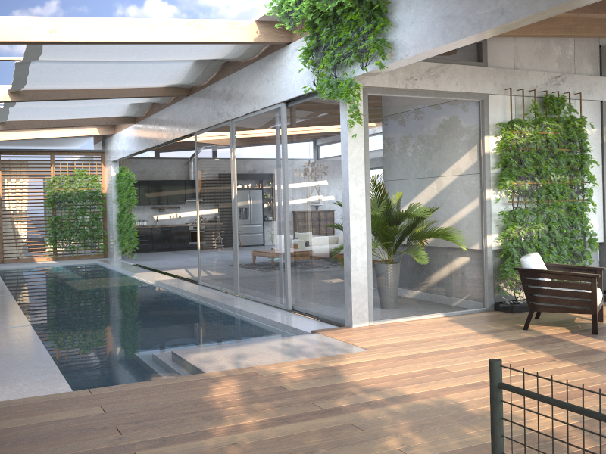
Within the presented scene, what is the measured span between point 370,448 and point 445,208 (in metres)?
4.69

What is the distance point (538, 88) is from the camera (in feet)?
28.2

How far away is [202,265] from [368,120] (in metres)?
5.36

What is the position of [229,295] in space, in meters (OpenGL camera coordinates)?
(-1.16, -1.07, -10.48)

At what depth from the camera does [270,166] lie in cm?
914

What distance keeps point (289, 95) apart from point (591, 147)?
403 cm

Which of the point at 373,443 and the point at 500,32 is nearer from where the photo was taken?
the point at 373,443

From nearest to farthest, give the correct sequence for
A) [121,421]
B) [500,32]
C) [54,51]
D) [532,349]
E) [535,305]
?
[121,421] < [500,32] < [532,349] < [535,305] < [54,51]

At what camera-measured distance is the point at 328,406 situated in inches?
179

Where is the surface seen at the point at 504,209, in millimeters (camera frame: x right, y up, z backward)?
(2498, 223, -8415)

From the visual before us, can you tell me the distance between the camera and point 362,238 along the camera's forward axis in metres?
7.43

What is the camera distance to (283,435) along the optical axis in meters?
3.99

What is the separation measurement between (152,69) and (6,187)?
10277 millimetres

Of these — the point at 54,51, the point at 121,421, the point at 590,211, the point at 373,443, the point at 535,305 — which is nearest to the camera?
the point at 373,443

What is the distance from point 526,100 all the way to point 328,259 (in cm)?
326

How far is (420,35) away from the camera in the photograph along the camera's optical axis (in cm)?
612

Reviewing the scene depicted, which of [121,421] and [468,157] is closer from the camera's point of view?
[121,421]

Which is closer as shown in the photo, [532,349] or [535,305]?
[532,349]

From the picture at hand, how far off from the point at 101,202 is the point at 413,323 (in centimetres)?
1365

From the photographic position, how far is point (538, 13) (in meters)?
4.92

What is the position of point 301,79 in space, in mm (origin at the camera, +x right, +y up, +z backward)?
(-15, 1818, -8207)

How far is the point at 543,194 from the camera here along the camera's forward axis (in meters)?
8.37

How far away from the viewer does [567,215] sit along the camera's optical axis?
29.2ft
